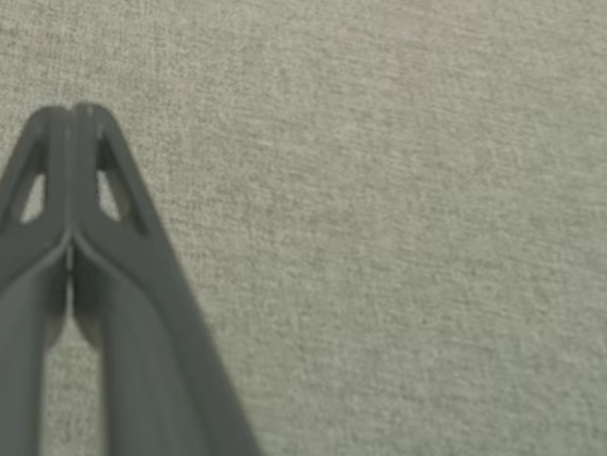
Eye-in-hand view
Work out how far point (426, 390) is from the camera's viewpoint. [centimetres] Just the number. 17.2
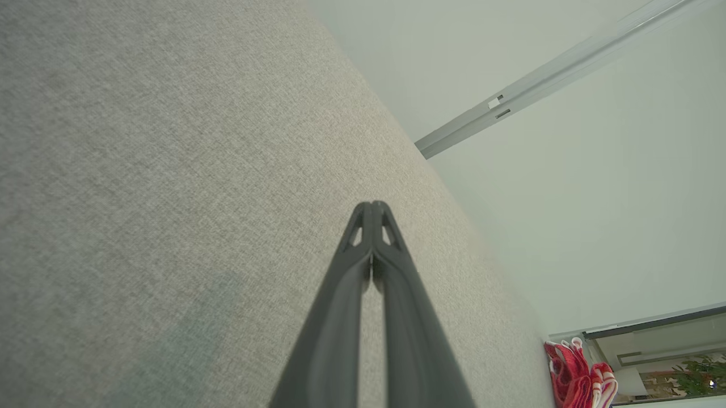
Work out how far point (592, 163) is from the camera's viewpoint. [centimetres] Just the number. 70.4
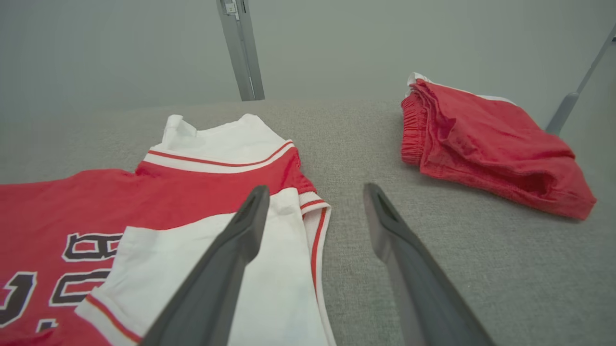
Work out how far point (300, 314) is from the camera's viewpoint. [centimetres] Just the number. 14.1
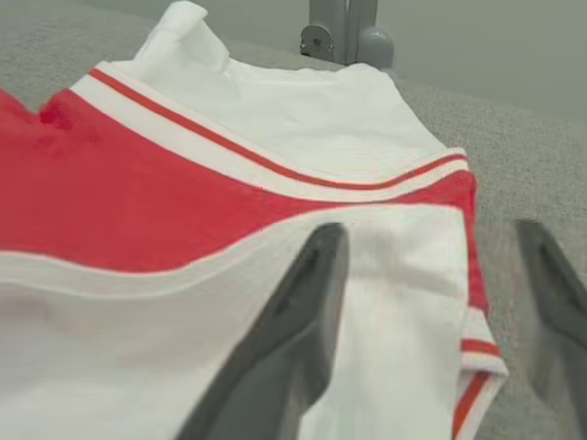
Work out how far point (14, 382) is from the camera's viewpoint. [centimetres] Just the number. 15.0
